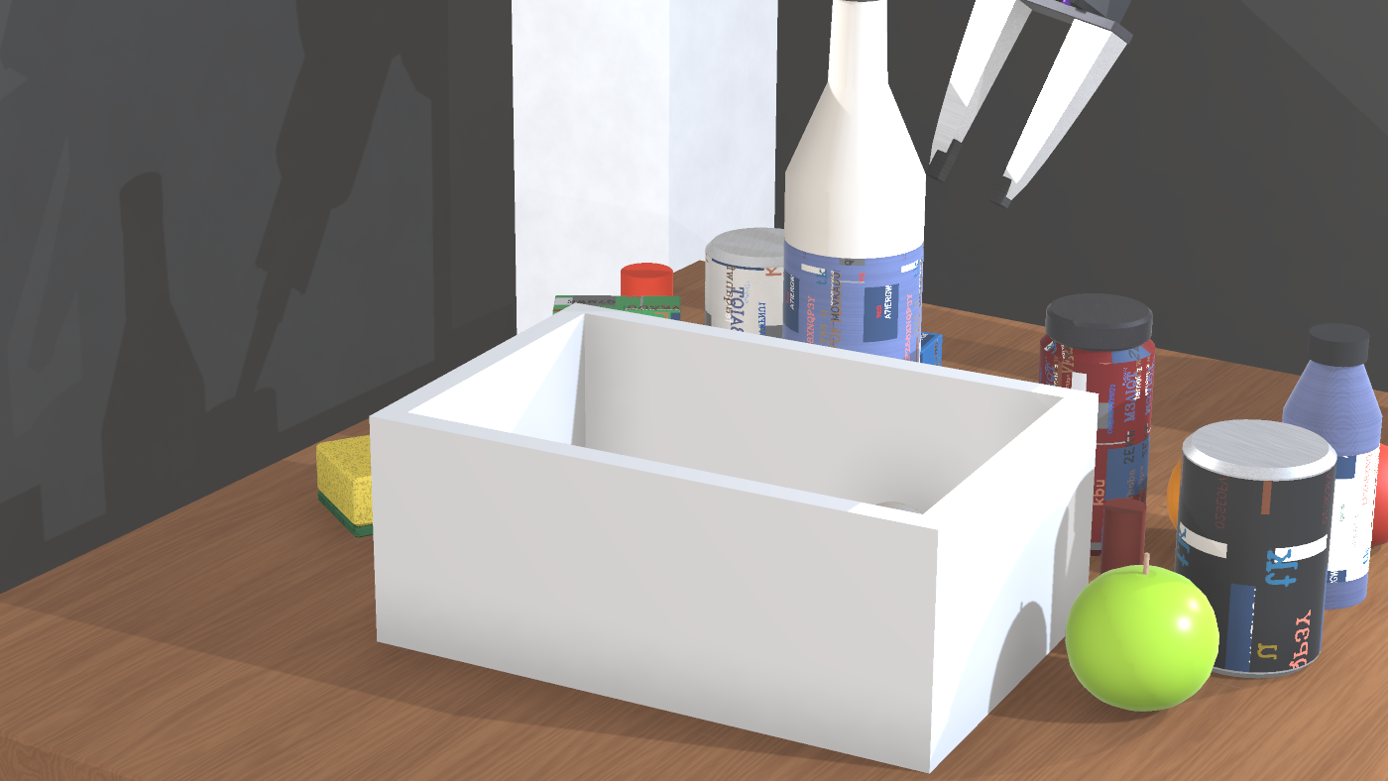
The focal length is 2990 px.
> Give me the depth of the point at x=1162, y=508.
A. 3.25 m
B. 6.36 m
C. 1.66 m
C. 1.66 m
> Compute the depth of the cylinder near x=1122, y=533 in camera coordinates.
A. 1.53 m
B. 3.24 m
A. 1.53 m
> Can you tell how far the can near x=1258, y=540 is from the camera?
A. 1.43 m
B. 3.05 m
A. 1.43 m
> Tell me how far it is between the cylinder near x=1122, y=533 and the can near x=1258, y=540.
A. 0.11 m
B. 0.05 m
A. 0.11 m
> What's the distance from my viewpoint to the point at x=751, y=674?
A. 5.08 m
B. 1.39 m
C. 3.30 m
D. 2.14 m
B. 1.39 m
